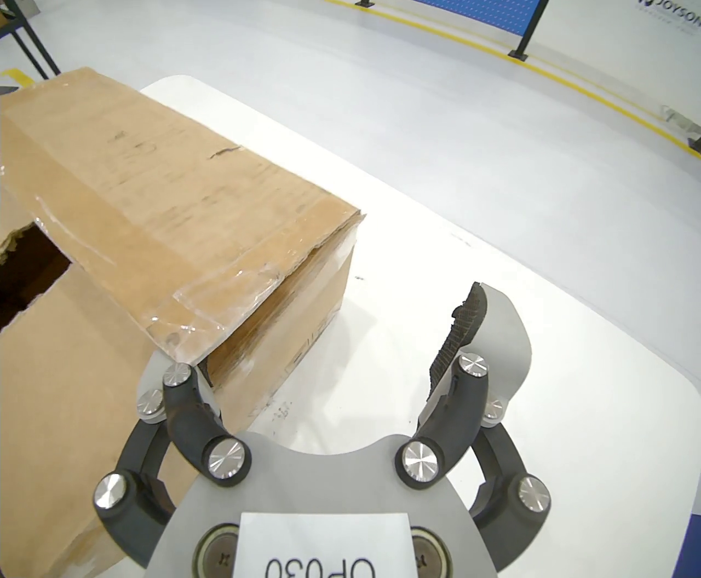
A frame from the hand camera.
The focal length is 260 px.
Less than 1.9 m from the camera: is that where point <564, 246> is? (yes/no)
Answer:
yes
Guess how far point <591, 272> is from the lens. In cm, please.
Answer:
106.1 cm
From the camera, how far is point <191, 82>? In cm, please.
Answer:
48.1 cm
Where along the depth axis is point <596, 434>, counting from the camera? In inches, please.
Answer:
9.5 in
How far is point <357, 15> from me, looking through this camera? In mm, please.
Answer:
2079 mm
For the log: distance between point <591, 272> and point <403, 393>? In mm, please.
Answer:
1337 mm
